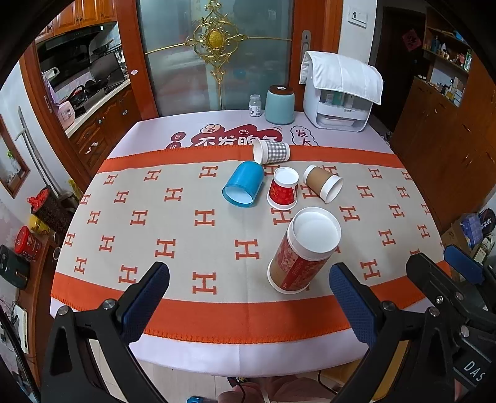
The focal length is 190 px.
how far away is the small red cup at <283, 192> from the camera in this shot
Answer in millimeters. Looks like 404 mm.
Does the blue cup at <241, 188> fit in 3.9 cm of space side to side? No.
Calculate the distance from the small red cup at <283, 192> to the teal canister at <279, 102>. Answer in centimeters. I get 40.3 cm.
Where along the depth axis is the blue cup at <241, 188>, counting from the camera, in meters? Its depth is about 0.403 m.
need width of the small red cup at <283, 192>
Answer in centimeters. Around 6.0 cm, I'd say.
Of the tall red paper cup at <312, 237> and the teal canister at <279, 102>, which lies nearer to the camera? The tall red paper cup is in front.
